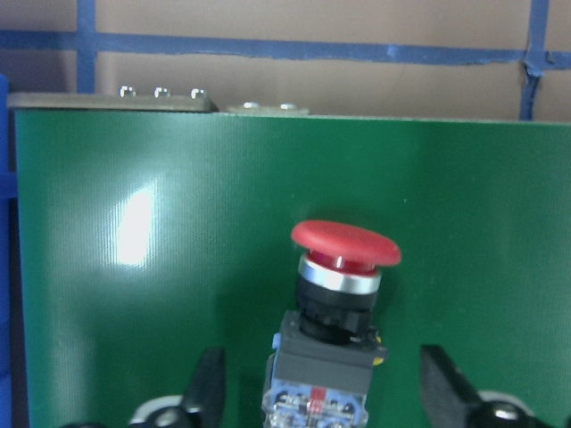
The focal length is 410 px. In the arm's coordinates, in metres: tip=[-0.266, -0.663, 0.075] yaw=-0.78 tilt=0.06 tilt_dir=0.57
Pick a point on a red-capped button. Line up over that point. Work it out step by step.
Red-capped button: at (346, 246)
Going straight down, the gripper lands at: (320, 363)
Offset right in the picture ≈ 0.009 m
Offset up in the picture ≈ 0.047 m
Picture right, in the arm's axes = (cos(yaw), sin(yaw)) = (cos(-0.78), sin(-0.78)) = (0.711, -0.703)
Picture up, in the arm's axes = (-sin(yaw), cos(yaw)) = (0.703, 0.711)
Move = offset right × picture right + offset up × picture up = 0.009 × (0.711, -0.703) + 0.047 × (0.703, 0.711) = (0.039, 0.027) m
Target = tip + move = (-0.266, -0.663) + (0.039, 0.027) = (-0.227, -0.636) m
Length of the move = √(0.039² + 0.027²) = 0.047 m
Lined up to begin with (within 0.02 m)? 0.047 ≥ 0.02, so no
